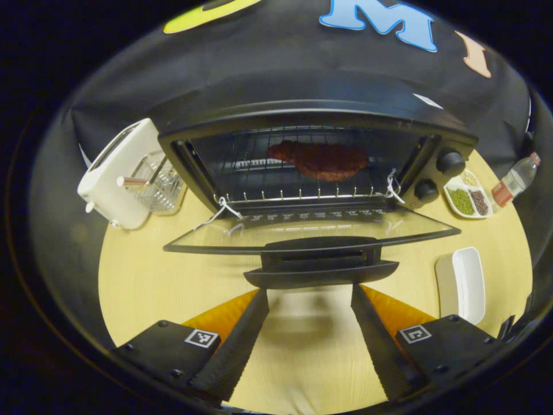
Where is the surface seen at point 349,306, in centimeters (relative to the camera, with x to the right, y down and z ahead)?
(8.5, 14.1, 18.4)

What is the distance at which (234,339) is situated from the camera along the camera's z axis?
71 millimetres

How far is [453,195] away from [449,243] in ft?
0.394

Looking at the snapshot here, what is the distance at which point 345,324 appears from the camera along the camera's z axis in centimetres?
17.2

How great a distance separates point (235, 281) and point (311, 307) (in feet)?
0.350

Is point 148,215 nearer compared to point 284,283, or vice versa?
point 284,283

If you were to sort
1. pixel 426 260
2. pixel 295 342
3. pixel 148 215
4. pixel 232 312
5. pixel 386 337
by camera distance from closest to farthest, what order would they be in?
pixel 386 337 → pixel 232 312 → pixel 295 342 → pixel 426 260 → pixel 148 215

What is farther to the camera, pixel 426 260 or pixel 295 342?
pixel 426 260

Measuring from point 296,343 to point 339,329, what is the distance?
2.24 inches

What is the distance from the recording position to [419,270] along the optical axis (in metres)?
0.190

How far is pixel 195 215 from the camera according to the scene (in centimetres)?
31.2

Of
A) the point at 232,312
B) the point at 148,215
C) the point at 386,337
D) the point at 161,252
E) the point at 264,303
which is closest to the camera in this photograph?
the point at 386,337

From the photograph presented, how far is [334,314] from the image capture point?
0.183 meters

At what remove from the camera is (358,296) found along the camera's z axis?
116 mm

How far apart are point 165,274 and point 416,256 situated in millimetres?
399

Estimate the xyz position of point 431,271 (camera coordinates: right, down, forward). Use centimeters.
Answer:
(22.3, 10.9, 18.2)

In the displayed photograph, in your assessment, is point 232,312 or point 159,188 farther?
point 159,188

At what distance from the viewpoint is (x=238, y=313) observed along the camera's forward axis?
0.102m

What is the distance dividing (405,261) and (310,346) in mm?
187

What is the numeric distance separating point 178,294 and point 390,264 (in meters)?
0.284

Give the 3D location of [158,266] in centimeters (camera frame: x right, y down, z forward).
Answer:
(-21.4, 11.4, 26.2)

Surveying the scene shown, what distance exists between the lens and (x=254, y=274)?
11.6cm

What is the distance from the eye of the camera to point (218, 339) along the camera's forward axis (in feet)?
0.219
